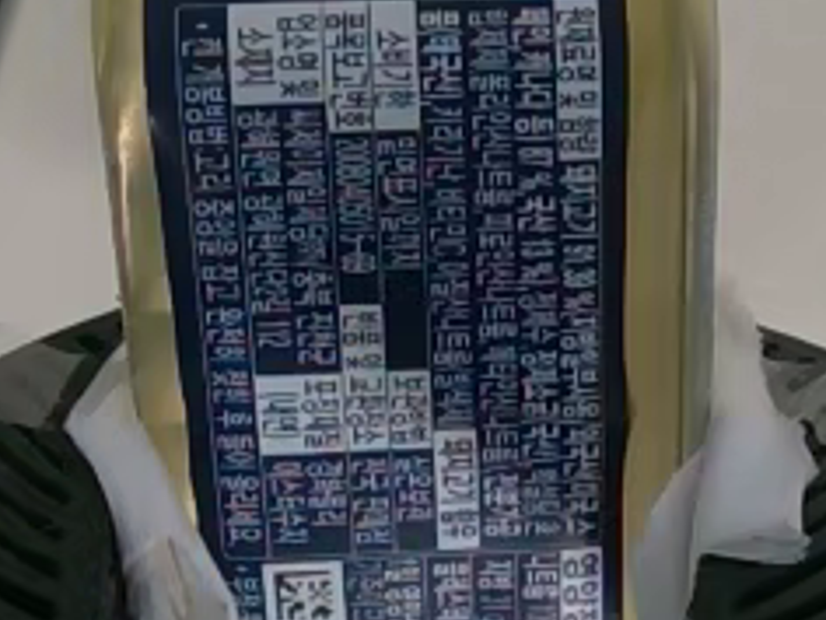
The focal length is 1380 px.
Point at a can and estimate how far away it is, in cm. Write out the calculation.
Location: (411, 131)
Edges: (134, 388), (709, 339)
Size in pixels = √((709 - 134)² + (388 - 339)²) = 577 px
Physical size ≈ 4.4 cm
Distance from the camera = focal length · physical size / size in pixels = 1380 · 4.4 / 577 = 10.5 cm
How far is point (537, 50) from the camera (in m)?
0.098
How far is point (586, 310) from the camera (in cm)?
10.3
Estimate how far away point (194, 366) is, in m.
0.103
